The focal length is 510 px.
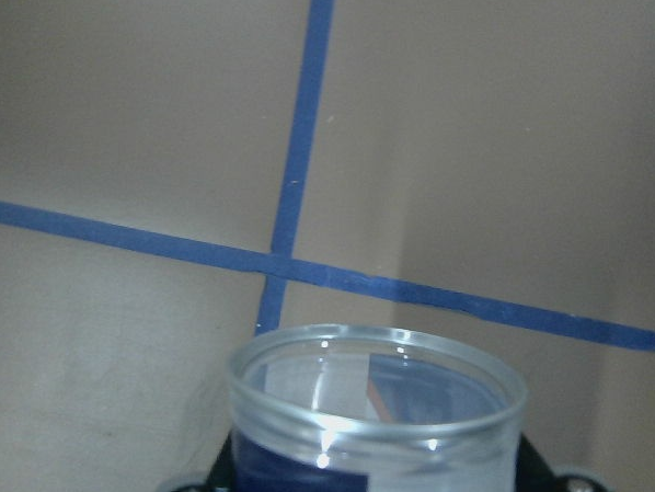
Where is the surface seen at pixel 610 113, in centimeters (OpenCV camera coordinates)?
(12.2, -5.7, 21.8)

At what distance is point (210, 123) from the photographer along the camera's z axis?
0.23m

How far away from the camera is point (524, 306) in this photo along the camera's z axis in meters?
0.22

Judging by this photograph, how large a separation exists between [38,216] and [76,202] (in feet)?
0.06

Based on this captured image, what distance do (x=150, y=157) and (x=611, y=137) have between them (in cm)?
20.2

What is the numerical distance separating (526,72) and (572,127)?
0.03 meters

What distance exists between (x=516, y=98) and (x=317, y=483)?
0.18 meters

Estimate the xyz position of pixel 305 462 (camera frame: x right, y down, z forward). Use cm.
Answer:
(-0.5, 5.3, 12.4)

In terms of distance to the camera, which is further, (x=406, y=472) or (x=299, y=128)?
(x=299, y=128)

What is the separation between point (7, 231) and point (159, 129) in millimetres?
85

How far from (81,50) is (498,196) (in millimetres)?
195

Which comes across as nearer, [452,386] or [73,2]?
[452,386]

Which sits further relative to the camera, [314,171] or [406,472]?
[314,171]

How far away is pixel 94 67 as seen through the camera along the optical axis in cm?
22.7

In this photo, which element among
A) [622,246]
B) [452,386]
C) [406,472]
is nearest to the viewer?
[406,472]

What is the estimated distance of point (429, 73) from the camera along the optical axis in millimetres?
220

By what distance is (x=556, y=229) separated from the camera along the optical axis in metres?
0.22

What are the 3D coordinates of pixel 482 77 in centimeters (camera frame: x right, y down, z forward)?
(6.7, -7.3, 21.9)

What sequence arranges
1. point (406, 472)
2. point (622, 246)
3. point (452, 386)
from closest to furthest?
1. point (406, 472)
2. point (452, 386)
3. point (622, 246)

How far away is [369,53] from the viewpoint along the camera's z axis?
0.22m

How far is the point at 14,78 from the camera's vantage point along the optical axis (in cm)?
22.9

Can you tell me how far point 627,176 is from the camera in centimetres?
21.9

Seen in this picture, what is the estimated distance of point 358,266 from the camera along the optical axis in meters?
0.23
